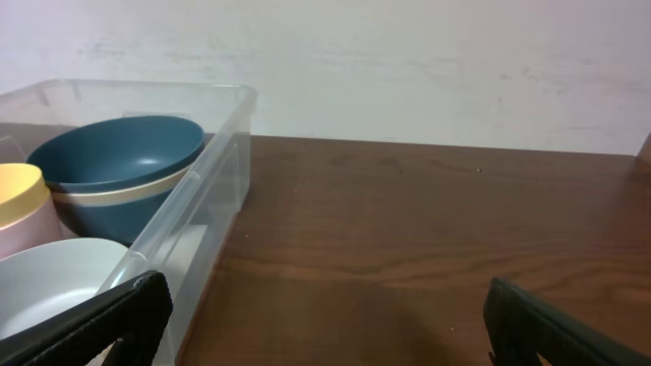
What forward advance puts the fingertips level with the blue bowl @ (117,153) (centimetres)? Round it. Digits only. 30
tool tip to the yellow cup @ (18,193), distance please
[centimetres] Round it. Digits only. 26
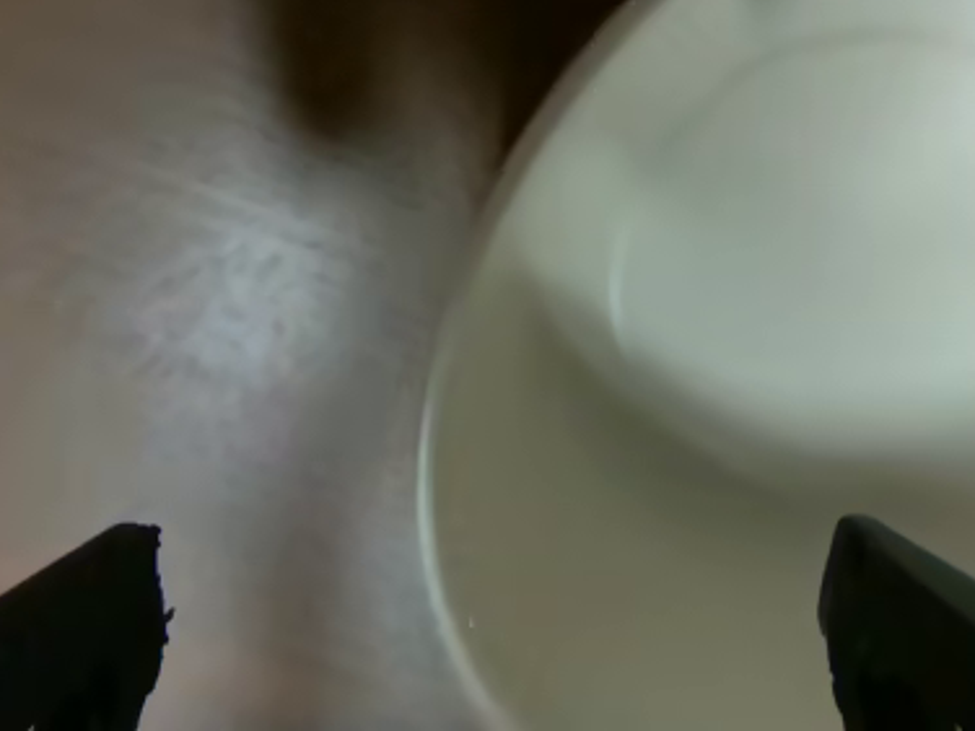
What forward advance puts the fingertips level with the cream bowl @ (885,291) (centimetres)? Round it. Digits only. 8
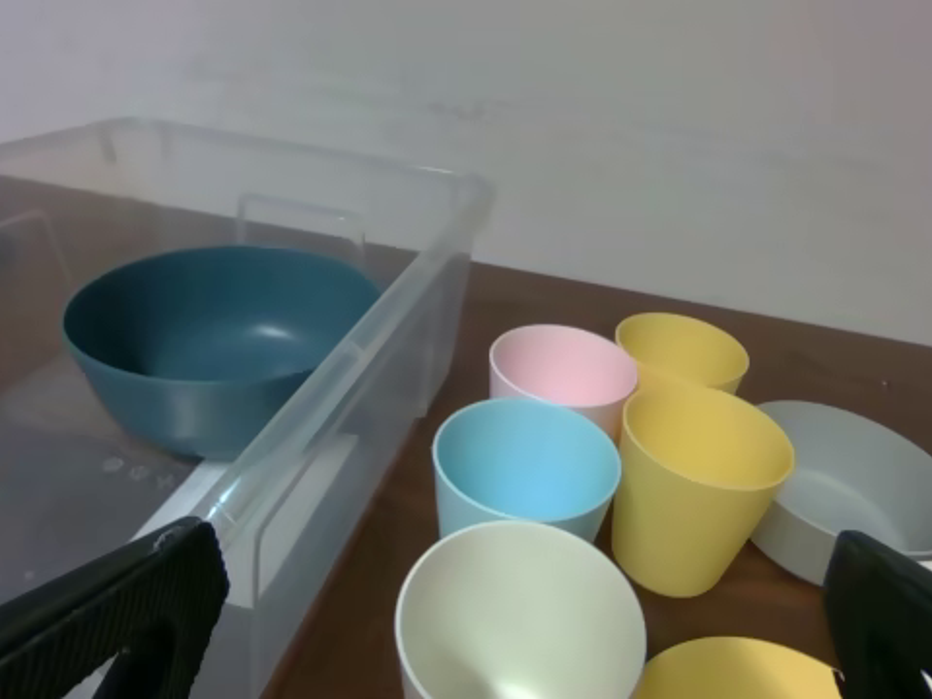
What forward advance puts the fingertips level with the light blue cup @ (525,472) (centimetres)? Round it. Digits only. 17
